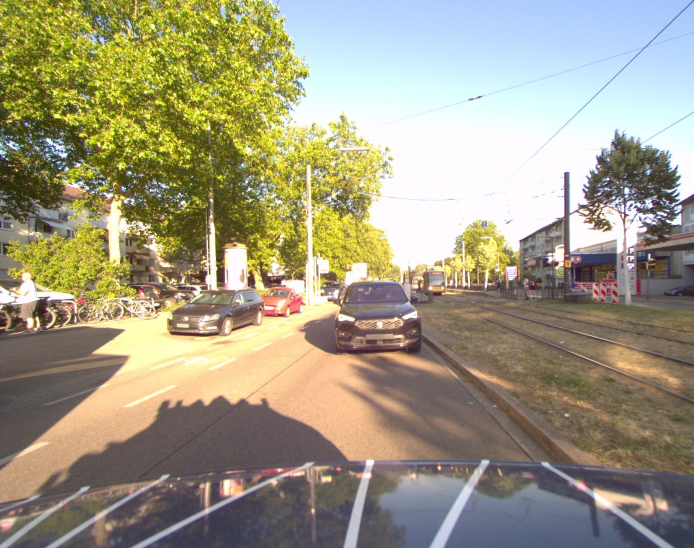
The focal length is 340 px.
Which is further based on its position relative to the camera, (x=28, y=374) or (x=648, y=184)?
(x=648, y=184)

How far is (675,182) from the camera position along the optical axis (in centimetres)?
1316

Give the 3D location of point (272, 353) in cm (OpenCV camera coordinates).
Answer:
(-185, 204, 873)

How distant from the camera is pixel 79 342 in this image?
1006 cm

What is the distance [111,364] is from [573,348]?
10.5 m

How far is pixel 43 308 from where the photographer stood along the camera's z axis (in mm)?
10561

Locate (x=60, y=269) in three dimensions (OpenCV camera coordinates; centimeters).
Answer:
(-1149, -11, 1473)

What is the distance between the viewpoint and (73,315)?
38.6ft

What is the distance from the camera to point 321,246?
2259 inches

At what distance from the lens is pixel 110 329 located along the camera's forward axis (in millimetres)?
12372

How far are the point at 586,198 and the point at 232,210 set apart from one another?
76.1 ft

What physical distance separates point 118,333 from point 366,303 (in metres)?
8.79

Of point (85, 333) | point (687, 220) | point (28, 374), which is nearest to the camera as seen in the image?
point (28, 374)

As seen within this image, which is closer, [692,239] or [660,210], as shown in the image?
[660,210]

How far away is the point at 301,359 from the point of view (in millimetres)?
7879

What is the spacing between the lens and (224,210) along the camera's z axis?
26.8 m

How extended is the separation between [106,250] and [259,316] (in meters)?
9.19

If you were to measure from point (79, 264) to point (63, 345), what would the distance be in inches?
271

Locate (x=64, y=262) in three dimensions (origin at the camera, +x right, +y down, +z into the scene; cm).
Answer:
(-1322, -52, 1719)

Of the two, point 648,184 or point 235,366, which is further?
point 648,184

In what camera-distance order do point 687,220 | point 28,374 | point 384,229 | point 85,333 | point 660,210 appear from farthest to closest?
point 384,229, point 687,220, point 660,210, point 85,333, point 28,374

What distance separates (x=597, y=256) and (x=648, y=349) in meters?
55.2

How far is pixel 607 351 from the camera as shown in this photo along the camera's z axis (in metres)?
7.13
